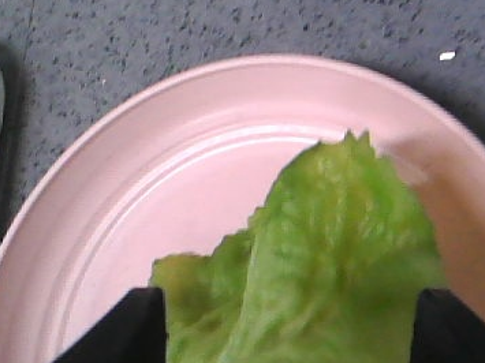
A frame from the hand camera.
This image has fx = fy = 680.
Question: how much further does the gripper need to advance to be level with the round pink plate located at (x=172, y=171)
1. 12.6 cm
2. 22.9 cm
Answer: 1

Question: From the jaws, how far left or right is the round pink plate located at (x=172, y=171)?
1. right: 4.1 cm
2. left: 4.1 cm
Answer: 2

